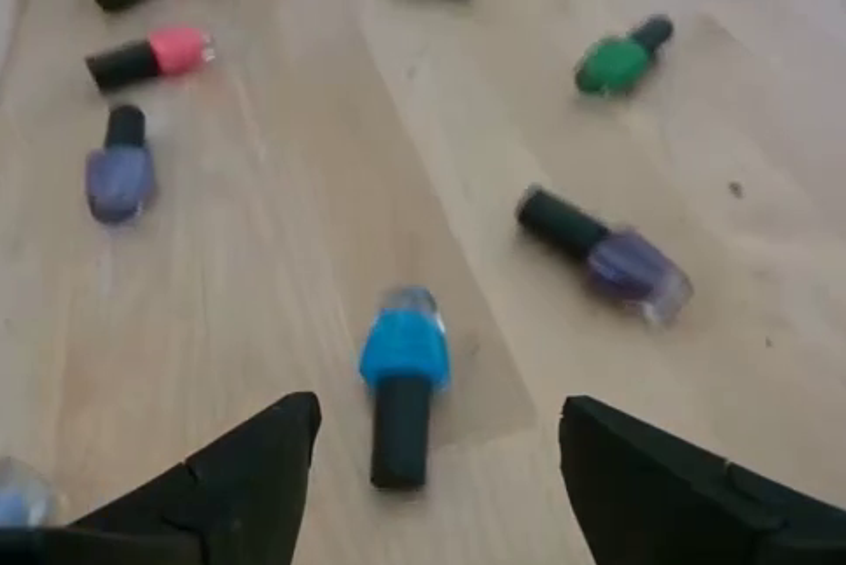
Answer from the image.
How far ahead of your fingertips is the blue bottle @ (402, 364), counting only the way the gripper faces? Measure in cm. Answer in a sentence.
The gripper's remaining advance to be level with the blue bottle @ (402, 364) is 5.0 centimetres.
How far ahead of your fingertips is the green bottle @ (621, 58), counting only the way the gripper faces? Measure in cm. Answer in a sentence.
The gripper's remaining advance to be level with the green bottle @ (621, 58) is 18.9 centimetres.
How far should you strafe to line up with the blue bottle @ (402, 364)? Measure in cm. Answer in a sentence.
The sideways correction needed to align the end effector with the blue bottle @ (402, 364) is 0.3 centimetres to the left.
What side-to-side motion aligns the claw with the green bottle @ (621, 58)? Measure in cm. Answer in a sentence.
The lateral move that lines the hand up with the green bottle @ (621, 58) is 10.2 centimetres to the right.
